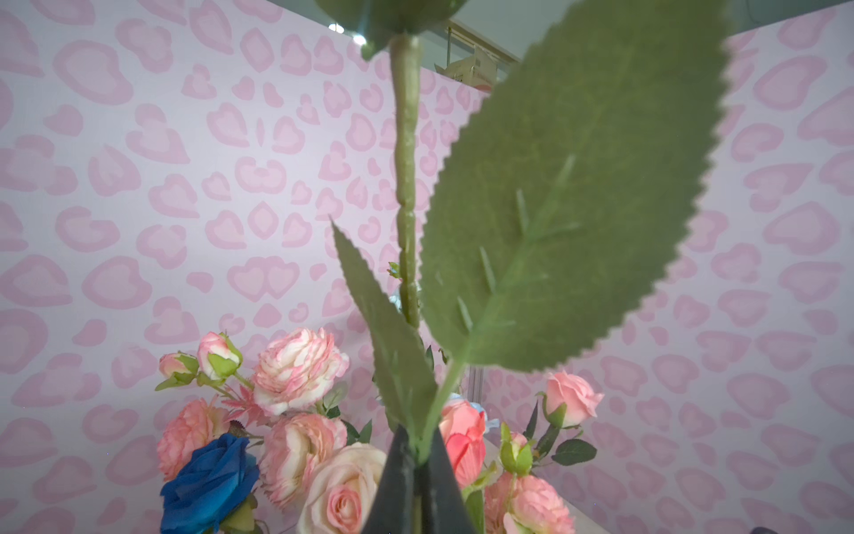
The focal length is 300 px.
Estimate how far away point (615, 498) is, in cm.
68.6
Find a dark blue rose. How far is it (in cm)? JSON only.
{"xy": [215, 481], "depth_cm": 21.3}
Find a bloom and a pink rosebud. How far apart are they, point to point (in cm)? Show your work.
Bloom: at (300, 362), depth ≈ 22.3 cm
Pink rosebud: at (567, 388), depth ≈ 33.9 cm
Difference in the image plane ≈ 26.5 cm
Depth difference = 33.9 − 22.3 = 11.6 cm
Distance = √(difference in the image plane² + depth difference²) = √(26.5² + 11.6²) = 28.9 cm
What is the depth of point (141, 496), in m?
0.474
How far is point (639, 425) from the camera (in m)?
0.639
